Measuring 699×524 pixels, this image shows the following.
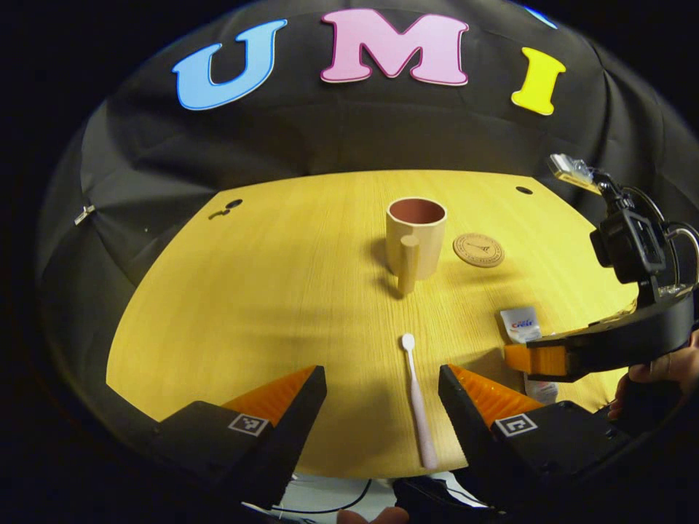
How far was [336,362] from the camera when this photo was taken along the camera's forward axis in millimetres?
236

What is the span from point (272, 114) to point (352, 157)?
0.871ft

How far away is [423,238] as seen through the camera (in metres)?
0.259

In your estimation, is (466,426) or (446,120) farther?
(446,120)

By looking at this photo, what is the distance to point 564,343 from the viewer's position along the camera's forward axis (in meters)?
0.107

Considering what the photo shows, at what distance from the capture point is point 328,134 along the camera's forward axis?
52.6 cm

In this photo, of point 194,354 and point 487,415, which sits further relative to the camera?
point 194,354

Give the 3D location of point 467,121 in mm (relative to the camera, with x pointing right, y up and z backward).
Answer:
(290, 427, -449)

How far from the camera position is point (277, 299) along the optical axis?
0.314 meters

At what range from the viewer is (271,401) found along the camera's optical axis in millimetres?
94

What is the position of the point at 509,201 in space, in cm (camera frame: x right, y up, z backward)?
(39.1, 17.9, -46.4)

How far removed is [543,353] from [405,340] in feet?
0.487

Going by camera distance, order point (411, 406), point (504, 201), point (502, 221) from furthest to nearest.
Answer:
1. point (504, 201)
2. point (502, 221)
3. point (411, 406)

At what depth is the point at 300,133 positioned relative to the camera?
20.53 inches

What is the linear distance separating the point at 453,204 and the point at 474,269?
0.724ft

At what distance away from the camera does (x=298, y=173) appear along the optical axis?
24.92 inches

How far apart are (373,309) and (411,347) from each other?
75mm

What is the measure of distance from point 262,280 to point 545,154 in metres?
0.867

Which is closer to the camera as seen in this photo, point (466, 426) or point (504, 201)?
point (466, 426)

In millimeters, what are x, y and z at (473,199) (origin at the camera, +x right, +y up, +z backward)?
(287, 173, -475)

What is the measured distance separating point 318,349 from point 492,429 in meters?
0.218

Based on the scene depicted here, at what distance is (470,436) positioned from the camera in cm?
6.6

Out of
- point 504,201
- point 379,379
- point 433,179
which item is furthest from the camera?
point 433,179
